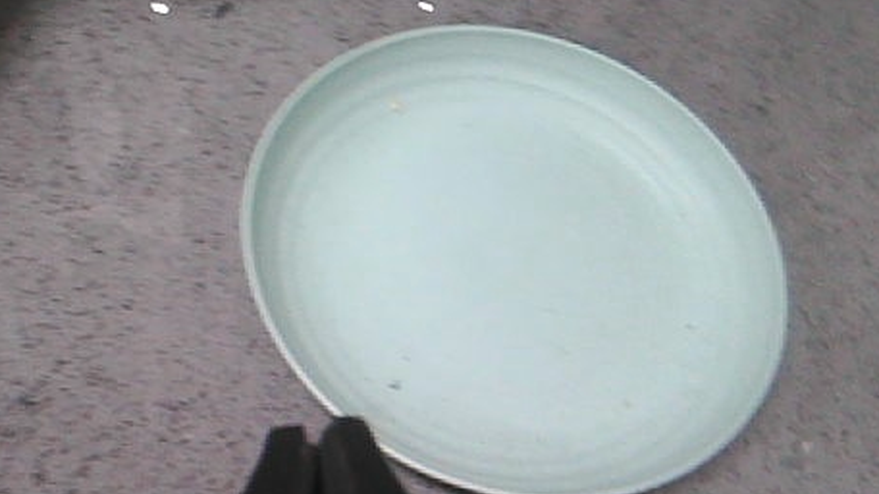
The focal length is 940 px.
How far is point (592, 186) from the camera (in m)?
0.395
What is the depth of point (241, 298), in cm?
35.3
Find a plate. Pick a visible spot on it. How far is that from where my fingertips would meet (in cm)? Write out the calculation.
Where the fingertips would meet: at (330, 493), depth ≈ 11.7 cm
Plate: at (513, 261), depth ≈ 37.1 cm
Forward = object depth - fingertip depth = 37.1 - 11.7 = 25.4 cm
Right of the fingertips ≈ 7.4 cm
Down from the fingertips ≈ -2.2 cm
Straight-line distance = √(forward² + right² + down²) = √(25.4² + 7.4² + (-2.2)²) = 26.5 cm
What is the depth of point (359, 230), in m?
0.370
